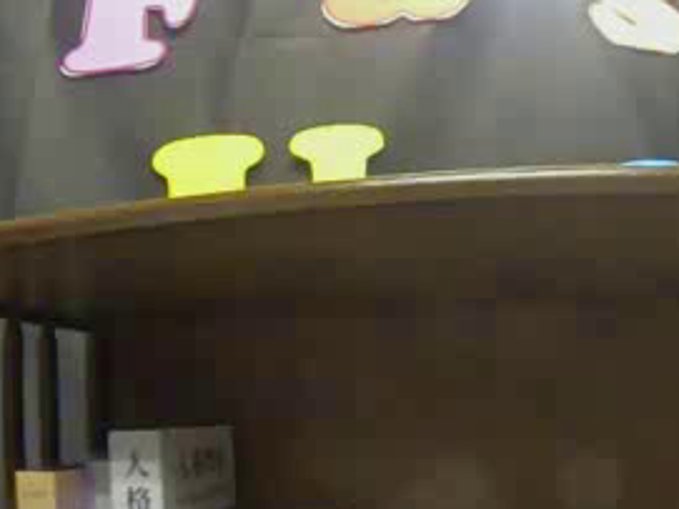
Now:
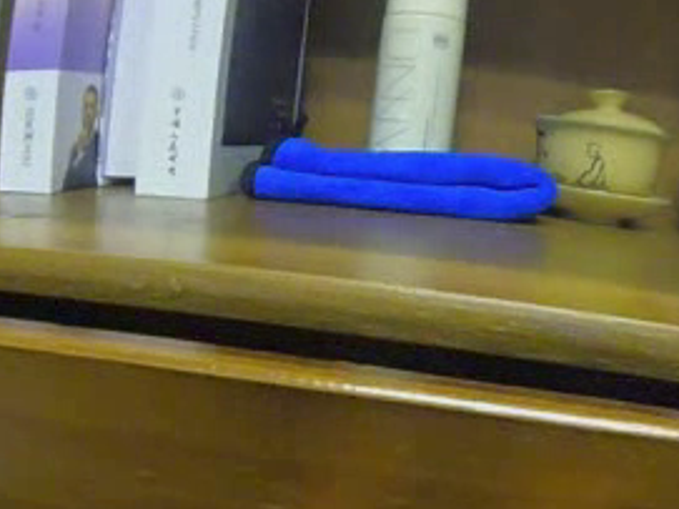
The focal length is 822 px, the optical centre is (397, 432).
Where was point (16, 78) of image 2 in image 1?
out of view
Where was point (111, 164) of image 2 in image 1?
out of view
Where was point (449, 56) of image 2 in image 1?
out of view
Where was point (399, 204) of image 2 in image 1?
out of view
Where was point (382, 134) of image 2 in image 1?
out of view
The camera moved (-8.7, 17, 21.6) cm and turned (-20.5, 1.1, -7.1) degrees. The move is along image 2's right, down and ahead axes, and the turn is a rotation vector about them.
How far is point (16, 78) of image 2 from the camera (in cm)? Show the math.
In image 1: out of view, so can't triangulate
Depth ~ 29.9 cm
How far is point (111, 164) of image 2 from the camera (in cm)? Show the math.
In image 1: out of view, so can't triangulate
Depth ~ 35.2 cm
